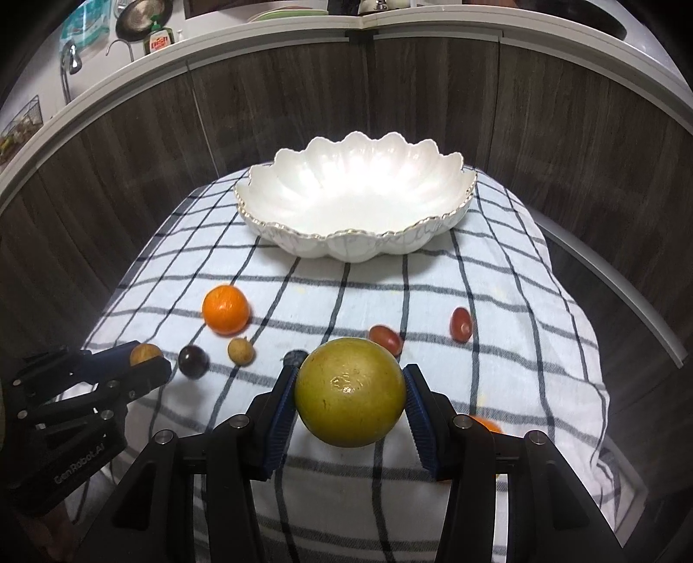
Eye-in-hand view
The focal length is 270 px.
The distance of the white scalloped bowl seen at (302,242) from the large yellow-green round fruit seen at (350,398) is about 15.8 centimetres.
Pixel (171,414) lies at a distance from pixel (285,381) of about 16.1 centimetres.
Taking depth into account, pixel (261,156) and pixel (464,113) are 47.1 centimetres apart.
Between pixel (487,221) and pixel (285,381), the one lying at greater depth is pixel (487,221).
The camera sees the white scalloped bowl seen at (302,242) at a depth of 21.7 centimetres.
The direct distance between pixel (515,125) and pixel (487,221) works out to 24.5 centimetres.
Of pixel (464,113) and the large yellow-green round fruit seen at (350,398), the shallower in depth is the large yellow-green round fruit seen at (350,398).
